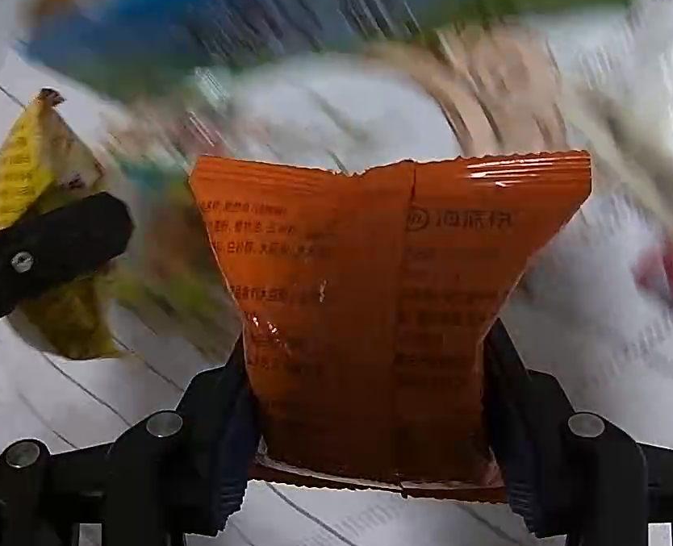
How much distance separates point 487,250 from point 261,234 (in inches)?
1.54

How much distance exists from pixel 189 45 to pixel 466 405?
283 mm

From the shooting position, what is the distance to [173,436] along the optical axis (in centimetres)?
7.6

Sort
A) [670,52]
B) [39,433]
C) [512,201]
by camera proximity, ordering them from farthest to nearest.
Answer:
1. [39,433]
2. [670,52]
3. [512,201]

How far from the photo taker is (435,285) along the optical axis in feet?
0.265

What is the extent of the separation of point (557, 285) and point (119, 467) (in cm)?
24.0

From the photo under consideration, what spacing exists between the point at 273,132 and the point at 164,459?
28.6 cm

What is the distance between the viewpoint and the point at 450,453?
8.8 centimetres

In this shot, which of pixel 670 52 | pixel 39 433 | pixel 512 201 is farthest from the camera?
pixel 39 433

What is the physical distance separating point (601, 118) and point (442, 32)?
0.105 m

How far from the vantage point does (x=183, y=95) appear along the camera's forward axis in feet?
1.181

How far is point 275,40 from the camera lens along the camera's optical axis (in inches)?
10.90

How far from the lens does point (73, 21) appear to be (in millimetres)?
248

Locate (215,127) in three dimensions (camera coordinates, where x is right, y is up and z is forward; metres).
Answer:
(-0.092, 0.105, 0.352)

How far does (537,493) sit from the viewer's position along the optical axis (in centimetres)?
6.5

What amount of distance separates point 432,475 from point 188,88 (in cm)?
33.9

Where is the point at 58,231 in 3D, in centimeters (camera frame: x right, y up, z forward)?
(-8.3, 1.0, 13.2)

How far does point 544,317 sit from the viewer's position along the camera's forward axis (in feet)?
0.841

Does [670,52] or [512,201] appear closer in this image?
[512,201]

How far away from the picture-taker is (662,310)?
0.222 metres

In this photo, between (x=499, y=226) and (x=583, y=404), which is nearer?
(x=499, y=226)

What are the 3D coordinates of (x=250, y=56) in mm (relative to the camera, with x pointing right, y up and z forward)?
(-58, 138, 298)

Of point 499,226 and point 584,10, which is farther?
point 584,10
